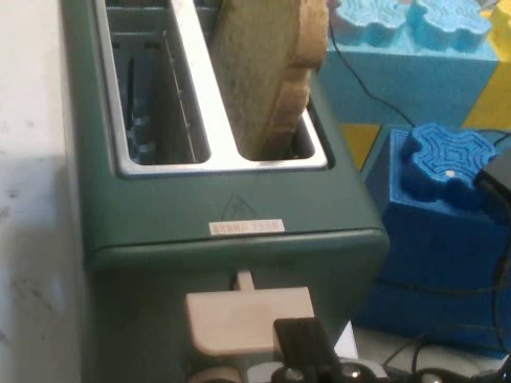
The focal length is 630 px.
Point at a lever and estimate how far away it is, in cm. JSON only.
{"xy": [244, 318], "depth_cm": 24.6}
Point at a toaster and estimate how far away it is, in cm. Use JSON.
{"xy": [228, 241], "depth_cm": 24.8}
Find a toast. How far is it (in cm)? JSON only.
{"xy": [266, 74], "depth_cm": 29.5}
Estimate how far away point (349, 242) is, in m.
0.259
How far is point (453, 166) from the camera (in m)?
0.837
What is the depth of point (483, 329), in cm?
102.3
